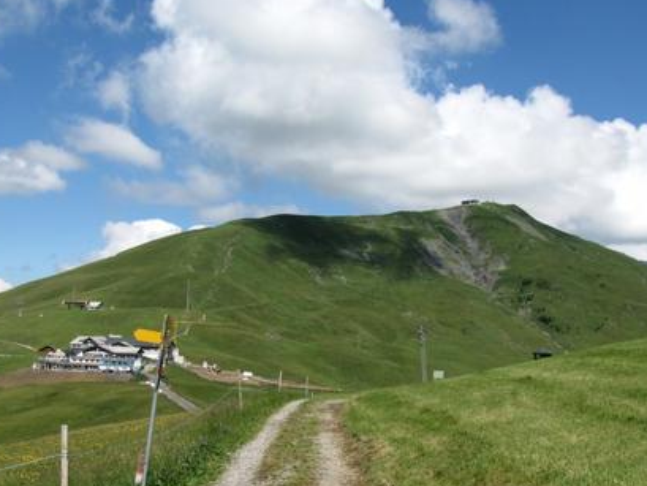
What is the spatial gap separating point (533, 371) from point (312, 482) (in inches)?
921

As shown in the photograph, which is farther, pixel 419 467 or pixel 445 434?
pixel 445 434

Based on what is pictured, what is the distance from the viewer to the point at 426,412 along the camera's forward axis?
38143 millimetres

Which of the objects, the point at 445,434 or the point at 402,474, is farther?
the point at 445,434

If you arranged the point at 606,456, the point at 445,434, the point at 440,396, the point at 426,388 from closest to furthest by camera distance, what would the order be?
the point at 606,456, the point at 445,434, the point at 440,396, the point at 426,388

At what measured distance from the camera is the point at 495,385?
42.3 m

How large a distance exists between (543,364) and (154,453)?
2695cm

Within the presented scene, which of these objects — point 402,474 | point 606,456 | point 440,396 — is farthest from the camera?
point 440,396

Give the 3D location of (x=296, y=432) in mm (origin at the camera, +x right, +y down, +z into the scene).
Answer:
(-1452, 10300, 40633)

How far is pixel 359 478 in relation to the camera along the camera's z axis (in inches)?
1007

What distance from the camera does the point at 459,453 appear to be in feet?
82.7

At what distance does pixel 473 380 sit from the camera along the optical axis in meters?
48.9

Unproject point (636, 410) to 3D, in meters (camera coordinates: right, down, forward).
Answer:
(10.71, 5.74, 25.54)

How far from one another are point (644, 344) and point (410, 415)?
1633 centimetres

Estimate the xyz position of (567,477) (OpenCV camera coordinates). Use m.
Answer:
(6.17, 5.94, 18.86)

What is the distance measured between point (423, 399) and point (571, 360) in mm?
9504

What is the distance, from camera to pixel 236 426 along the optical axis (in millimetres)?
43972

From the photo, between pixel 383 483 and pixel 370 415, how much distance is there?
20.3m

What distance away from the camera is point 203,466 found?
2987 centimetres

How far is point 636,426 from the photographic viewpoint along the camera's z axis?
23451 mm

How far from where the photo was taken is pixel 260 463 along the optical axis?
3034cm

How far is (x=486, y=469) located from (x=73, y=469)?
17.3 metres

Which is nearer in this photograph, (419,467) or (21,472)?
(419,467)
